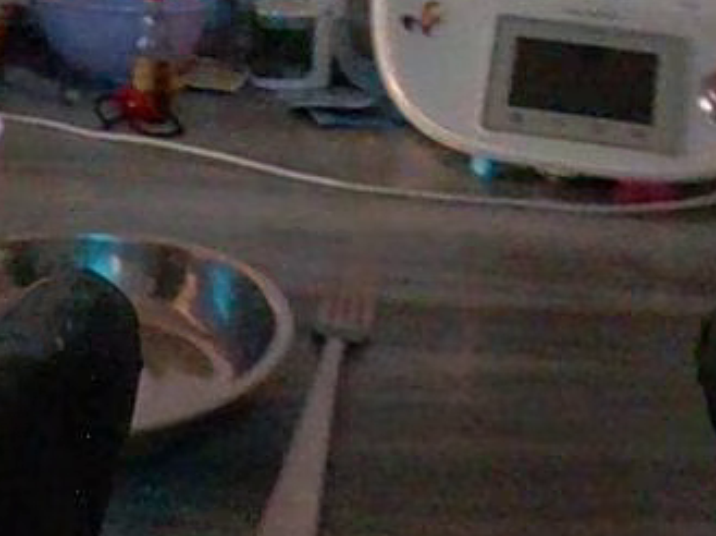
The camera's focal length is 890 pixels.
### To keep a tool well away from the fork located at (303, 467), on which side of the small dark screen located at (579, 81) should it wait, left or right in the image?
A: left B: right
B

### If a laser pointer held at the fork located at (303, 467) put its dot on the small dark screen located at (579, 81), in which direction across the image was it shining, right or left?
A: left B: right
B

